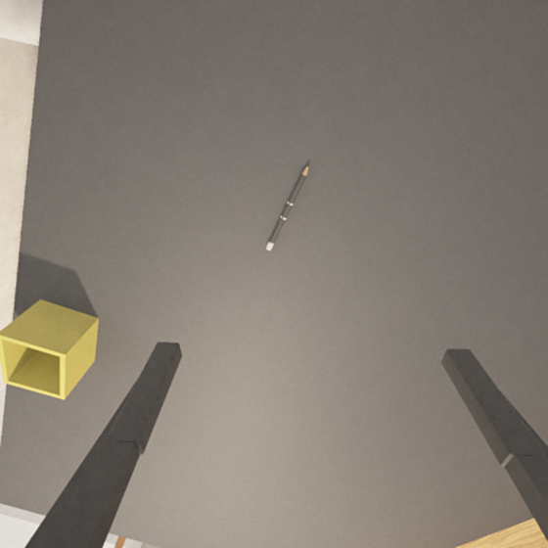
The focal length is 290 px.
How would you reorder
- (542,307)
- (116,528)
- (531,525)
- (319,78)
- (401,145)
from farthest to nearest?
(116,528)
(531,525)
(542,307)
(401,145)
(319,78)

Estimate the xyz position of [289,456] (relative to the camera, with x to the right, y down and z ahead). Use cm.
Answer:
(3.2, 38.9, 62.0)

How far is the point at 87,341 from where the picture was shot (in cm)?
44.3

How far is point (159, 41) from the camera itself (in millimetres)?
272

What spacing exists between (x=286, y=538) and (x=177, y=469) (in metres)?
0.44

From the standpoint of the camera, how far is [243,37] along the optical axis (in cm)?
26.6

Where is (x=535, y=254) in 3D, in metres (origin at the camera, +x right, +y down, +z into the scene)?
(0.319, -0.023, 0.355)

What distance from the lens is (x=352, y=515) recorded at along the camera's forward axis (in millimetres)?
740

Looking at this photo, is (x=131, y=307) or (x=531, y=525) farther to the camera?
(x=531, y=525)

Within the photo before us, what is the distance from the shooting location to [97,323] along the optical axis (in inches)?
17.92

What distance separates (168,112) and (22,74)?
18.60 inches

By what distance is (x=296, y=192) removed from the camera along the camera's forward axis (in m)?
0.33

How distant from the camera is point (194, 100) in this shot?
0.29 metres

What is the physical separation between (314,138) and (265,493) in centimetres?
79.4

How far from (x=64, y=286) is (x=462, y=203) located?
53.8cm

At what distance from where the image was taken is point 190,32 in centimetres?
26.7

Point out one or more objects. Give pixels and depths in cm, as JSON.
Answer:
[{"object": "pencil", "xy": [288, 208], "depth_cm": 33.8}, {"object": "bin", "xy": [49, 337], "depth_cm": 39.9}]

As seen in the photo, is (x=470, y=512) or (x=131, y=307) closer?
(x=131, y=307)
